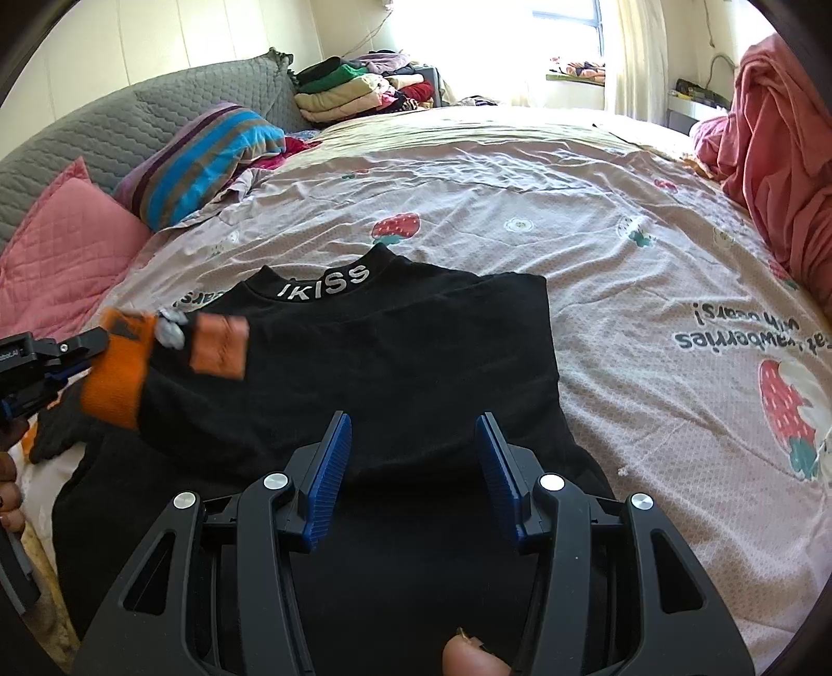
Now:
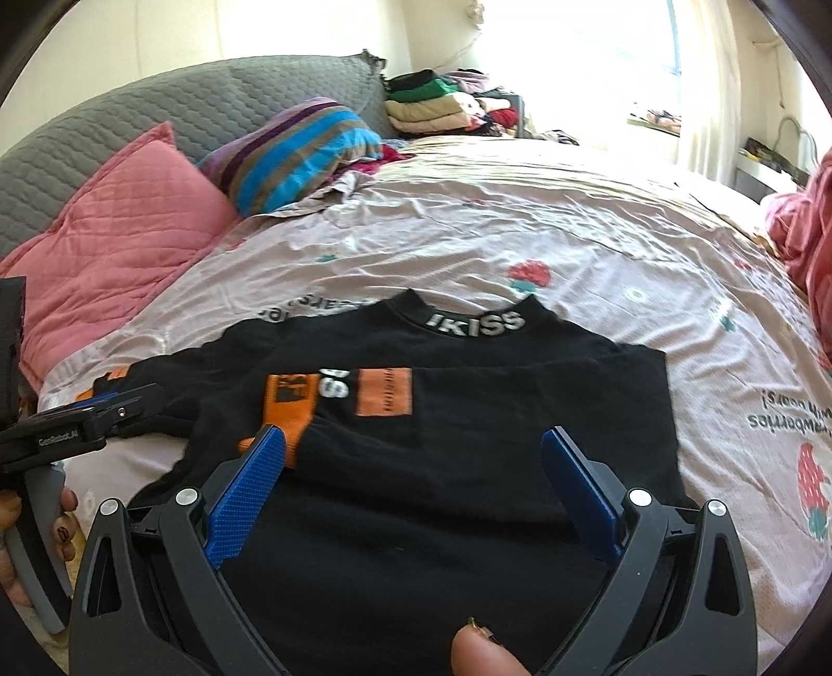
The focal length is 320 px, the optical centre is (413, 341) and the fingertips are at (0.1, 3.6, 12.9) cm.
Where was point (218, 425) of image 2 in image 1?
[109, 421]
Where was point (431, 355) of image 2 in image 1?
[275, 324]
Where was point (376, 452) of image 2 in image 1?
[203, 416]
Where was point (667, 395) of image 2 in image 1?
[546, 322]
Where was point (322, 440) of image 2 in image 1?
[152, 395]
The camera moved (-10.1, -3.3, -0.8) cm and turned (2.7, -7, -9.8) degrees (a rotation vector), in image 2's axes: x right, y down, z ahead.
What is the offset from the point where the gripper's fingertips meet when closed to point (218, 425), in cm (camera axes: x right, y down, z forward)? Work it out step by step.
Same point in image 1: (109, 421)
Lens distortion: too large to triangulate
Estimated depth ~ 22.3 cm
Right of the camera ~ -16.2 cm
Down from the camera ~ 6.9 cm
Offset = (right, down, depth) - fingertips = (-16.2, 6.9, 22.3) - (0.1, 3.6, 12.9) = (-16.3, 3.3, 9.4) cm
If I closed now, would that point be between the fingertips? no
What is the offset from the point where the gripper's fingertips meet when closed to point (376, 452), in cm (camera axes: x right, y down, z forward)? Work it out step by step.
Same point in image 1: (203, 416)
Lens distortion: too large to triangulate
Estimated depth ~ 20.2 cm
Right of the camera ~ -2.5 cm
Down from the camera ~ 7.3 cm
Offset = (right, down, depth) - fingertips = (-2.5, 7.3, 20.2) - (0.1, 3.6, 12.9) = (-2.6, 3.7, 7.3) cm
If I closed now, would that point be between the fingertips? no
